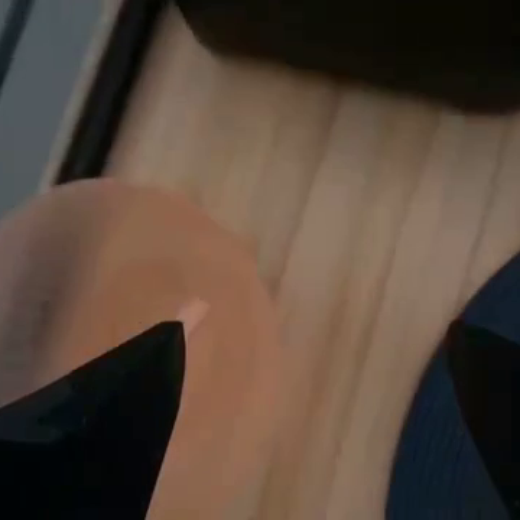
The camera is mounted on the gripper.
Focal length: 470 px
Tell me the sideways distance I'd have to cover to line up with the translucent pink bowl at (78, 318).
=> 13.1 cm left, more or less.
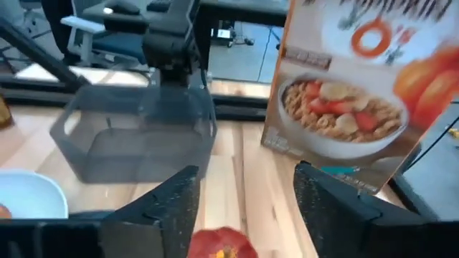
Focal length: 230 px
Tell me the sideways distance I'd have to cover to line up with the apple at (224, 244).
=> 1.3 cm left, more or less.
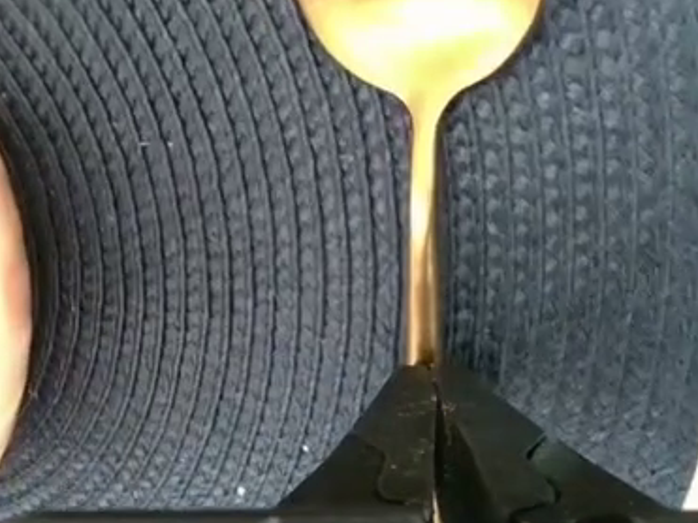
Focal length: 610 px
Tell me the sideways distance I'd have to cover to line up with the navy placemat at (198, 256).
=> 4.8 cm left, more or less.
